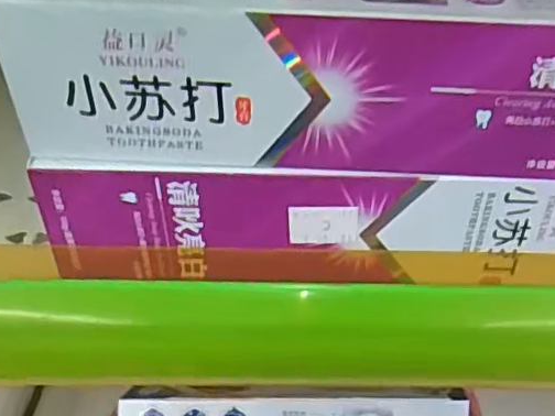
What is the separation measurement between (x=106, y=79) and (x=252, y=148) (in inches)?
1.83

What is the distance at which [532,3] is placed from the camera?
17.3cm

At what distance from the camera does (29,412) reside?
0.465 meters

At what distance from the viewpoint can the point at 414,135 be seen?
0.612 ft

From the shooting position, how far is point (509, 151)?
187 mm

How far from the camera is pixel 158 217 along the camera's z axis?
21.1cm

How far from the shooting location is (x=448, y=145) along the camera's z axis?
186 mm

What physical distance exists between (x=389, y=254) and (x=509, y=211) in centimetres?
4.3

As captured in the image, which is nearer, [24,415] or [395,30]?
[395,30]

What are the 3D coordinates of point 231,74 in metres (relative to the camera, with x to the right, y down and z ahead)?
(-0.013, -0.038, 0.181)

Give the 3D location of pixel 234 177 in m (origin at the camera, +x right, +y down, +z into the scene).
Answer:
(-0.014, -0.010, 0.203)

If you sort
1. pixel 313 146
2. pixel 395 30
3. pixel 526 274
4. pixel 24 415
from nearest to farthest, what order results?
pixel 395 30 → pixel 313 146 → pixel 526 274 → pixel 24 415

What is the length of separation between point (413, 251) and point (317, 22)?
88 millimetres

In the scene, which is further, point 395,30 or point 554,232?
point 554,232

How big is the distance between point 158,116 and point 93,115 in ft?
0.064

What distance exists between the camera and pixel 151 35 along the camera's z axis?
0.581 feet

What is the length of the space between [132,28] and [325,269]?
102 mm

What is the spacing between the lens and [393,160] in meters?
0.192

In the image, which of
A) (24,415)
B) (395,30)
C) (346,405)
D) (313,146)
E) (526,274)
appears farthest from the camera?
(24,415)

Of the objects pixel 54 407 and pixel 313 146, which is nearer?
pixel 313 146

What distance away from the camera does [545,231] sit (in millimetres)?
207

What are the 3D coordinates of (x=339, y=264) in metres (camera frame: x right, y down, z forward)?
(0.022, 0.020, 0.220)

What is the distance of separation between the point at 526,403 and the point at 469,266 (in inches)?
12.12
